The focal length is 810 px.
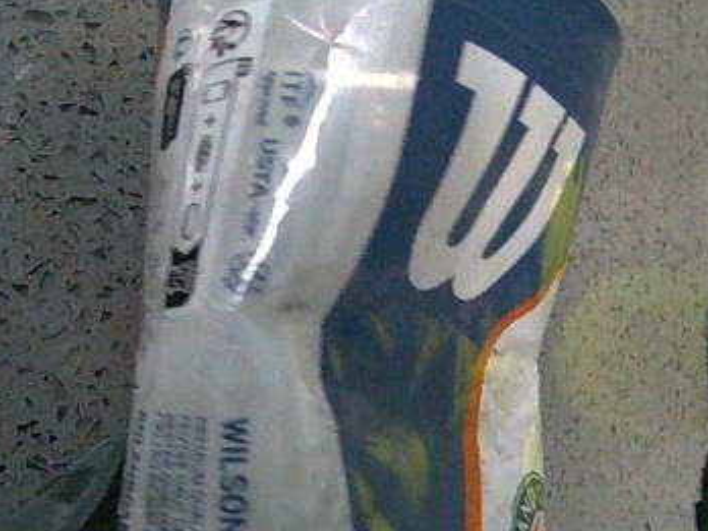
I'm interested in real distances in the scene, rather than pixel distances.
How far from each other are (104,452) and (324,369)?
3.2cm

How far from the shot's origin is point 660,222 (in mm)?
257

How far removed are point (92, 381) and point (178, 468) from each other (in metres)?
0.059

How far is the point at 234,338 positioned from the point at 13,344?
6.1cm

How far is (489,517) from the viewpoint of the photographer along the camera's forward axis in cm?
9.1

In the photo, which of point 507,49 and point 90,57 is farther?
point 90,57

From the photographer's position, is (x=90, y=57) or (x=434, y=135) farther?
(x=90, y=57)

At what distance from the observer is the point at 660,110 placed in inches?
10.27

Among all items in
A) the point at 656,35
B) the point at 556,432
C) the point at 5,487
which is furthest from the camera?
the point at 656,35

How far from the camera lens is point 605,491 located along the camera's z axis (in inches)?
8.99

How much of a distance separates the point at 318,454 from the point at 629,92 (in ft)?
0.673

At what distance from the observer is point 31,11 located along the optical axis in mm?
130

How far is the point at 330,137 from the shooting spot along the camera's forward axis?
8.2 centimetres

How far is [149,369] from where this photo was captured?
8.3 cm

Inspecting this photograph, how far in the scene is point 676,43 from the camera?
0.270m

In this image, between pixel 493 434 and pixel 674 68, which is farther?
pixel 674 68

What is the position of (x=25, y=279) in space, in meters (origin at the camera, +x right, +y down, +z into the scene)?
(-0.052, 0.002, 0.127)

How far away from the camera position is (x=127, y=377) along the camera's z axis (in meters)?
0.137

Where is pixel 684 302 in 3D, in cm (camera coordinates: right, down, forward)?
(10.7, 1.2, 26.3)

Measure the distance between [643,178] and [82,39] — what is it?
179mm

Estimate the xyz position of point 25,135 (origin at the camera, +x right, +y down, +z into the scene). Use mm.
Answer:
(-52, -21, 128)

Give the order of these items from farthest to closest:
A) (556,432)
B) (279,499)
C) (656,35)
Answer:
1. (656,35)
2. (556,432)
3. (279,499)

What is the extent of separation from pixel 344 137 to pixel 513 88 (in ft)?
0.069
